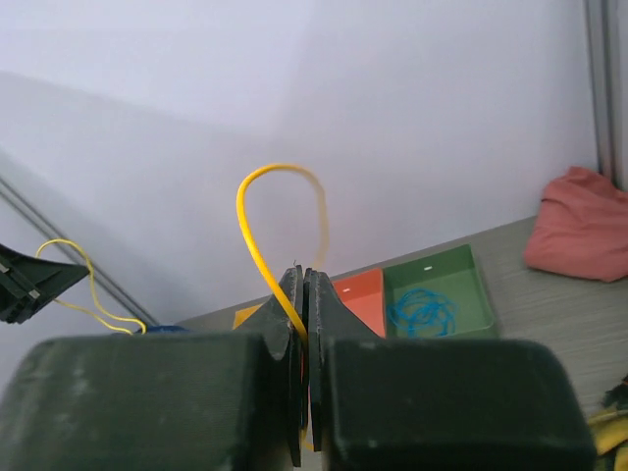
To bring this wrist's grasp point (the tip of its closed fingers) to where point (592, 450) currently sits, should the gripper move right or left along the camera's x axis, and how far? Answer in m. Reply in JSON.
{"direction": "right", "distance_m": 0.024}

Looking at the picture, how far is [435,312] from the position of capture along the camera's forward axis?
0.736m

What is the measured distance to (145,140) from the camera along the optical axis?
78.9cm

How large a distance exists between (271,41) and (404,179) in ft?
1.183

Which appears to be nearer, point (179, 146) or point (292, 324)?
point (292, 324)

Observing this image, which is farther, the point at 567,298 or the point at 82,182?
the point at 82,182

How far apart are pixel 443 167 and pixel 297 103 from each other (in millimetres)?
309

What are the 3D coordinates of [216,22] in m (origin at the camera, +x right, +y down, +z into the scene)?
(-0.167, -0.358, 0.641)

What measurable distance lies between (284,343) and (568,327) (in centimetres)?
67.2

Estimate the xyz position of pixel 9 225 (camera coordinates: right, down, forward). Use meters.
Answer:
(-0.713, -0.023, 0.884)

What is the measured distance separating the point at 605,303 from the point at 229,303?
85.5 cm

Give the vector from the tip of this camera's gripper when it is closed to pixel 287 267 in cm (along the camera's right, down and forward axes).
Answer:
(-6.9, 6.3, 82.2)

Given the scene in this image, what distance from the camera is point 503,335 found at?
2.101 feet

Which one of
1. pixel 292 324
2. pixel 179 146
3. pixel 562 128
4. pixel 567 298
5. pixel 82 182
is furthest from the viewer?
pixel 82 182

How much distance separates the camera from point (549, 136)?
698 mm

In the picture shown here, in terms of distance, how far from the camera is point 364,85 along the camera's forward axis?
67.8 centimetres

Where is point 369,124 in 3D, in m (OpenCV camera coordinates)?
(0.101, -0.208, 0.720)

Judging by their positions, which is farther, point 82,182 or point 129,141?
point 82,182

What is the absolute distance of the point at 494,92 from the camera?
660 mm

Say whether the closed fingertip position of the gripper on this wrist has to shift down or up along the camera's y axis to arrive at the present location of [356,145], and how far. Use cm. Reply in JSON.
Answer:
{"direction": "up", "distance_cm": 19.2}

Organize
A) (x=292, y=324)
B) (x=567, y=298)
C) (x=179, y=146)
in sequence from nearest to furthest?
1. (x=292, y=324)
2. (x=567, y=298)
3. (x=179, y=146)

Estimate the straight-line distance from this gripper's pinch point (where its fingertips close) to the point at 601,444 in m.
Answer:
0.497

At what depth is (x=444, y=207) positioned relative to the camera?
0.816 meters

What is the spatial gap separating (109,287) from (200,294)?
25.0cm

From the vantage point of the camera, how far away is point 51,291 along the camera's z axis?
47.0 cm

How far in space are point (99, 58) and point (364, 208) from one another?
585mm

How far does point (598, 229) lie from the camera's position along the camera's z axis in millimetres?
643
